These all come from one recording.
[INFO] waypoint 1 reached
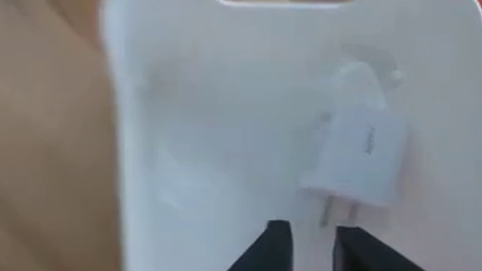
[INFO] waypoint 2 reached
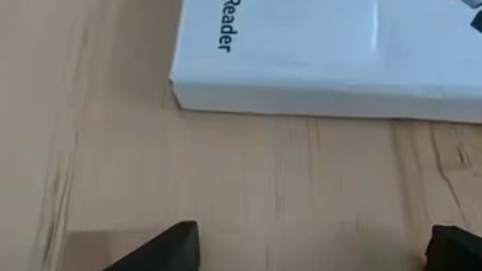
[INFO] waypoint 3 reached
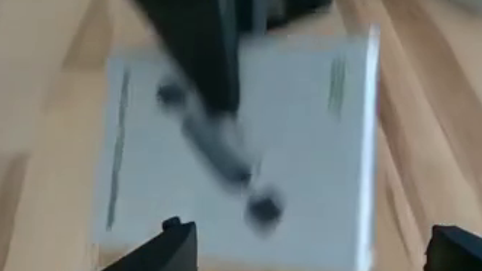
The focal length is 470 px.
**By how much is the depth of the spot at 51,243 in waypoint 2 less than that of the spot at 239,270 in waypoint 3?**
4.9 inches

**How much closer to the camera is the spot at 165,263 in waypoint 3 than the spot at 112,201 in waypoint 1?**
5.6 inches

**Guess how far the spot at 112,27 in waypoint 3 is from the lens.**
14.1 inches

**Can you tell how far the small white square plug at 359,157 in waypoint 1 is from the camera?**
8.6 inches

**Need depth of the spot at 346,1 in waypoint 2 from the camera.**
4.7 inches

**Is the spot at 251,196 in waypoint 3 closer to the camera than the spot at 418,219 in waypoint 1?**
yes

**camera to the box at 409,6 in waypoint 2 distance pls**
4.7 inches

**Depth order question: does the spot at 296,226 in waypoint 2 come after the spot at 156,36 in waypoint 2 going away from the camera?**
no

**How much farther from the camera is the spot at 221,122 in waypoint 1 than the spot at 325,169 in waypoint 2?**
4.5 inches

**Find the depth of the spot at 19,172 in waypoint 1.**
8.6 inches

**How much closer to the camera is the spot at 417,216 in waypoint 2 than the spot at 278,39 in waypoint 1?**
4.2 inches

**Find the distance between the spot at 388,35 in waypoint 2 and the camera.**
4.5 inches

